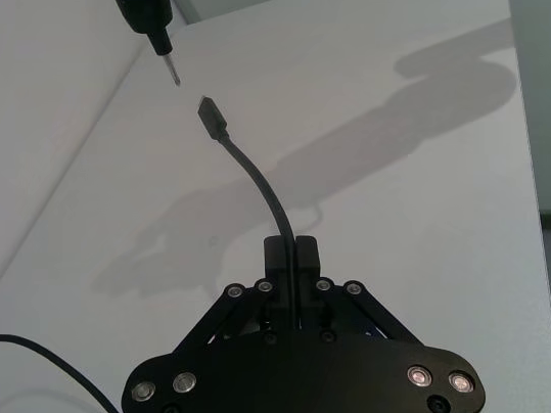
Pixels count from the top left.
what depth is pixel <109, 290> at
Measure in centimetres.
38.7 cm.
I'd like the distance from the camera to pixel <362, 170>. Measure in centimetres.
Roughly 37.7 cm from the viewpoint.
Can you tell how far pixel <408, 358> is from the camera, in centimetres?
The camera is 10.8 cm from pixel <408, 358>.
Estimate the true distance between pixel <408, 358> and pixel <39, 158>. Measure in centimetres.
About 55.5 cm apart.
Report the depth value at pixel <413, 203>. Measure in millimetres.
Maybe 334 mm.
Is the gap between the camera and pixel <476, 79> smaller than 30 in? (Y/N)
Y
